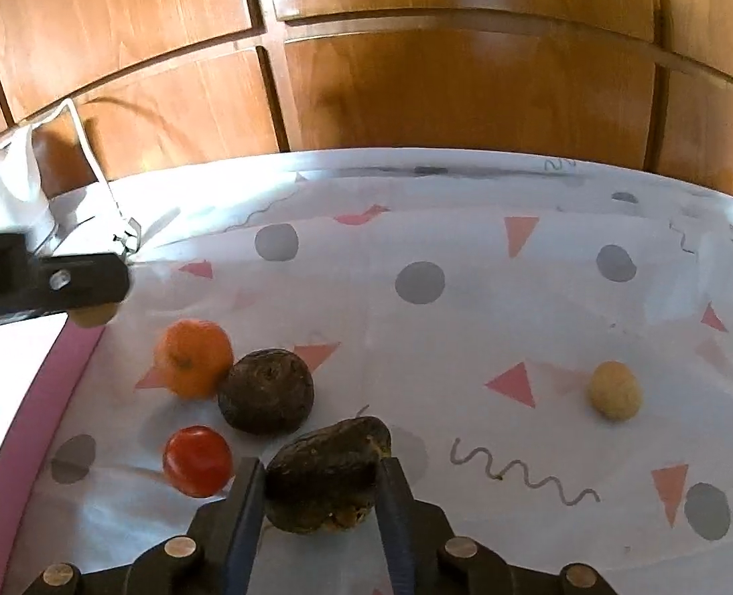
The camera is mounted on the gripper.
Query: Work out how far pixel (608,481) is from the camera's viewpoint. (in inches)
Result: I'd say 5.6 inches.
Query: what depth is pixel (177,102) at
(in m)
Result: Around 0.374 metres.
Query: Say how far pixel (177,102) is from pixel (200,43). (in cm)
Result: I'd say 7.1 centimetres.
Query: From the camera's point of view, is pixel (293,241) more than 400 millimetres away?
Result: no
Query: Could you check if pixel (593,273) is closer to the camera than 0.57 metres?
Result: yes
